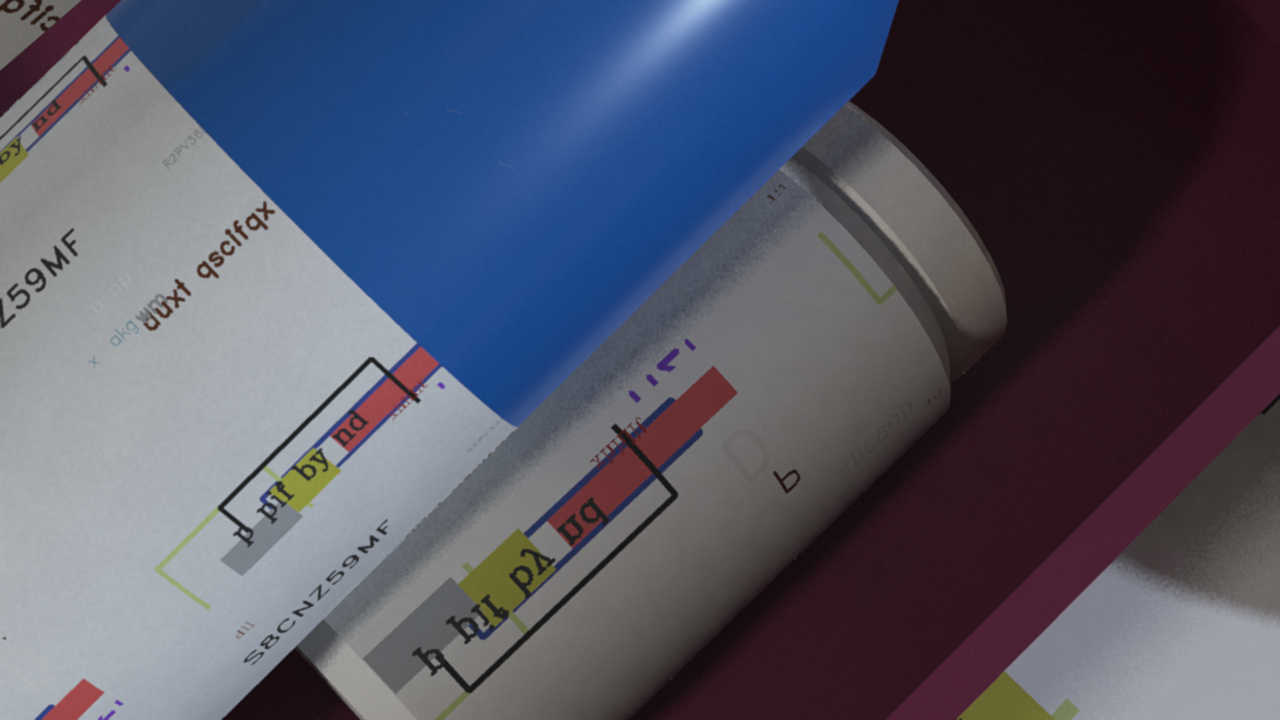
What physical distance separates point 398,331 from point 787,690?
158 mm

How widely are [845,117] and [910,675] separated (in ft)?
0.370

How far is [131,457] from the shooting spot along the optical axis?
0.311 metres

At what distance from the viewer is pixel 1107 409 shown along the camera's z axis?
0.462m

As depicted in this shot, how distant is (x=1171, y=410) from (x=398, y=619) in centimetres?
17.3

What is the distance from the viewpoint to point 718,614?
0.403m

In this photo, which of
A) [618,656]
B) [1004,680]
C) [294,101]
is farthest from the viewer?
[1004,680]

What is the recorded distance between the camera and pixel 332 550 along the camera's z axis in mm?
332

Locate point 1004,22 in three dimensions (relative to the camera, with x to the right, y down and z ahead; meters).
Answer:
(0.077, -0.071, 0.485)

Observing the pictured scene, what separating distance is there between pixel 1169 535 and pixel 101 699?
8.92 inches

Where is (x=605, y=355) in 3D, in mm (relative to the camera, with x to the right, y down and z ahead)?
(-6, -1, 389)

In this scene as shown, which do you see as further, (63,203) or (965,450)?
(965,450)

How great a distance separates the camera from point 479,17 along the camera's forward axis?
0.310 meters

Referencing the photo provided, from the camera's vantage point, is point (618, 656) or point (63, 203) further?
point (618, 656)

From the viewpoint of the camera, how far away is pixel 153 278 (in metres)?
0.310

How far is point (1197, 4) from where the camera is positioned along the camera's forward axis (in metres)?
0.487

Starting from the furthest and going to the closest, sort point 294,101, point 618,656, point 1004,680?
point 1004,680 > point 618,656 > point 294,101

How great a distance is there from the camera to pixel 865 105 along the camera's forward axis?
0.480 meters

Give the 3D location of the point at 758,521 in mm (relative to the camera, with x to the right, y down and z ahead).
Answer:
(20, 28, 396)

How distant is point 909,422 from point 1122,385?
2.84 inches

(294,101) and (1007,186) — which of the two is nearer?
(294,101)

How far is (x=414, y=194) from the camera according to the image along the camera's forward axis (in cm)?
31.2

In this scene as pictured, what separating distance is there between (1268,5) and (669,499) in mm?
183
